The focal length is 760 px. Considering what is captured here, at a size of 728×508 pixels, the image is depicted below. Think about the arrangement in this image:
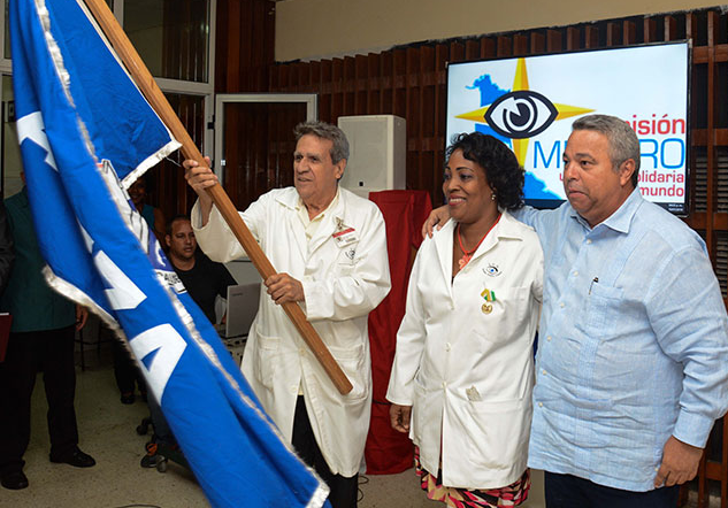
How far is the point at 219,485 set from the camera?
1.62 m

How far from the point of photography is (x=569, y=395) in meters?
2.09

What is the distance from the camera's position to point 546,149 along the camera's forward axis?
4411 mm

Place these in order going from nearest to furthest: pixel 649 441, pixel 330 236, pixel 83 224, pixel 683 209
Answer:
pixel 83 224, pixel 649 441, pixel 330 236, pixel 683 209

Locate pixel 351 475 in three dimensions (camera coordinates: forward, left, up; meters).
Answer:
(2.84, 0.05, -0.82)

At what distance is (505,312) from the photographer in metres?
2.33

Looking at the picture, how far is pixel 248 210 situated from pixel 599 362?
4.73 feet

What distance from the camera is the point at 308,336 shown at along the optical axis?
2.57 m

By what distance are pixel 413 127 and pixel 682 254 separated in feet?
11.6

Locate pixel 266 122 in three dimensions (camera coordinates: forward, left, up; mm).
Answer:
(6415, 821, 1106)

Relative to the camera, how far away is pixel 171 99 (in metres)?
6.72

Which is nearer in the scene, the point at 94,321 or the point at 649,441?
the point at 649,441

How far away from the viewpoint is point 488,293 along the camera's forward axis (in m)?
2.35

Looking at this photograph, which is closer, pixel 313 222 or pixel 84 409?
pixel 313 222

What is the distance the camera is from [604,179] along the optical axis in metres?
2.04

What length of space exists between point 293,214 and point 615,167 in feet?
4.09

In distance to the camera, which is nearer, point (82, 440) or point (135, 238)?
point (135, 238)

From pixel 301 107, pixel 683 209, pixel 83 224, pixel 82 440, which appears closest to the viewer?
pixel 83 224

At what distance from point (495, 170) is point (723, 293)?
7.42 ft

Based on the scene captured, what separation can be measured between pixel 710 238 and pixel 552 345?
91.4 inches

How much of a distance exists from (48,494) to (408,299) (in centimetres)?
259

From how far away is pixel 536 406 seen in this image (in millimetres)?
2203

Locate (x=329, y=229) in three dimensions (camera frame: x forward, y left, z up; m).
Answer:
(2.81, 0.13, 0.09)
